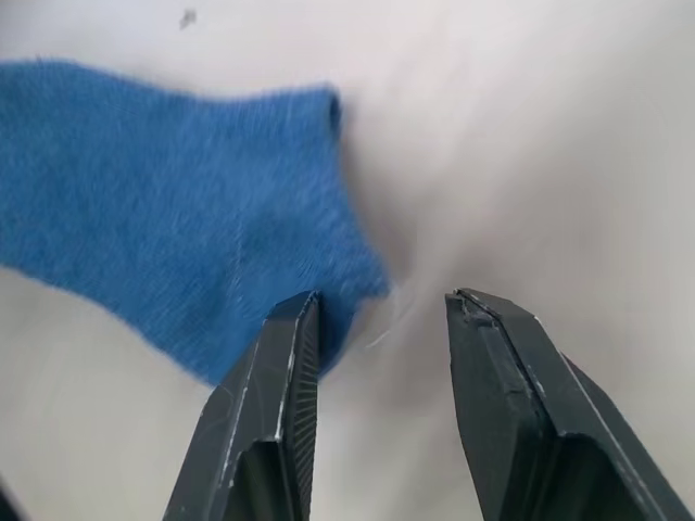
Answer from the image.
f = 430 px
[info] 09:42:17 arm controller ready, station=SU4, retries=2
what depth is pixel column 460, row 50 at

134mm.

Say whether pixel column 474, row 205 is located less than 200mm from the camera that shot this.

Yep.

How far is pixel column 460, row 50 away from the blue sock at column 164, row 217?

103mm.

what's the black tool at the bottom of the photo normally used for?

gripping and picking things up

If you measured from the camera, how much farther would the blue sock at column 164, row 217 be than pixel column 457, row 381?

27mm.

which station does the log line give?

SU4

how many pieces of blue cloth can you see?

there's one piece of blue cloth.

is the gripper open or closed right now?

it's open

